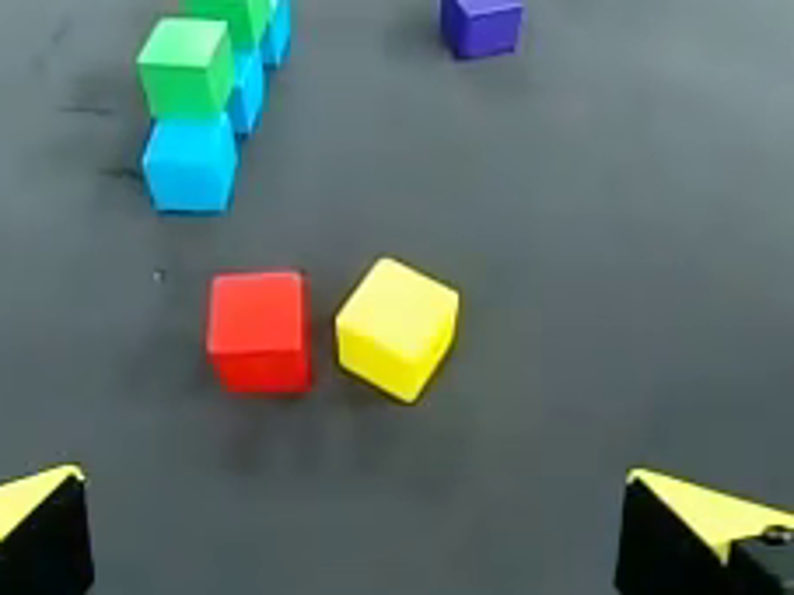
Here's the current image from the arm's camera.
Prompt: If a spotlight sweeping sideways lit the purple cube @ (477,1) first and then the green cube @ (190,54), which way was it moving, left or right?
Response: Left

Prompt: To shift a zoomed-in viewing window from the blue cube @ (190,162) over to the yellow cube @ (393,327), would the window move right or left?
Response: Right

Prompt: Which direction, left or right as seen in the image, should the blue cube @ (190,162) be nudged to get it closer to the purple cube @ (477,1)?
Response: Right

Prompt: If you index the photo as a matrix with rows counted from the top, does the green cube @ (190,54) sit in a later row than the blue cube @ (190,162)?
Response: No

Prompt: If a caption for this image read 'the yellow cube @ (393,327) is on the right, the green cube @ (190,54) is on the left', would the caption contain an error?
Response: No

